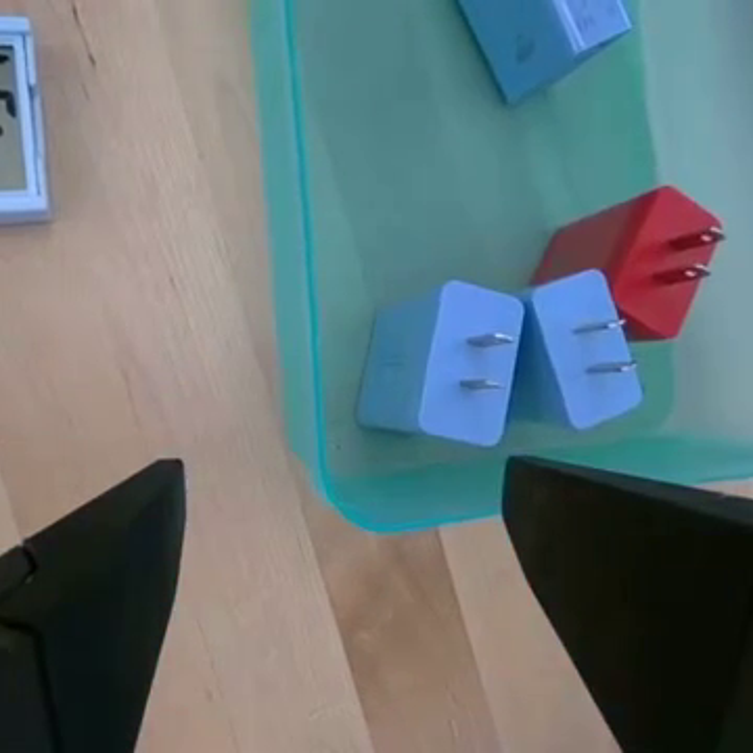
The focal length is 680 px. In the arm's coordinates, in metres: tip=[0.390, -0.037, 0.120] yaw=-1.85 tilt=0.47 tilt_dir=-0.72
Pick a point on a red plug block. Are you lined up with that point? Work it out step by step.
Red plug block: at (649, 241)
Spot straight below the gripper: (241, 450)
Offset right in the picture ≈ 0.122 m
Offset up in the picture ≈ 0.068 m
Picture right, in the arm's axes = (cos(yaw), sin(yaw)) = (cos(-1.85), sin(-1.85)) = (-0.276, -0.961)
Picture up, in the arm's axes = (-sin(yaw), cos(yaw)) = (0.961, -0.276)
Move = offset right × picture right + offset up × picture up = 0.122 × (-0.276, -0.961) + 0.068 × (0.961, -0.276) = (0.032, -0.136) m
Target = tip + move = (0.390, -0.037) + (0.032, -0.136) = (0.422, -0.173) m
Length of the move = √(0.032² + (-0.136)²) = 0.140 m
Lined up (within 0.02 m)? 0.140 ≥ 0.02, so no
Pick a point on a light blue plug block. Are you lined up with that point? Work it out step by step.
Light blue plug block: at (444, 352)
Spot straight below the gripper: (241, 450)
Offset right in the picture ≈ 0.050 m
Offset up in the picture ≈ 0.031 m
Picture right, in the arm's axes = (cos(yaw), sin(yaw)) = (cos(-1.85), sin(-1.85)) = (-0.276, -0.961)
Picture up, in the arm's axes = (-sin(yaw), cos(yaw)) = (0.961, -0.276)
Move = offset right × picture right + offset up × picture up = 0.050 × (-0.276, -0.961) + 0.031 × (0.961, -0.276) = (0.016, -0.057) m
Target = tip + move = (0.390, -0.037) + (0.016, -0.057) = (0.406, -0.094) m
Length of the move = √(0.016² + (-0.057)²) = 0.059 m
Lined up (within 0.02 m)? 0.059 ≥ 0.02, so no
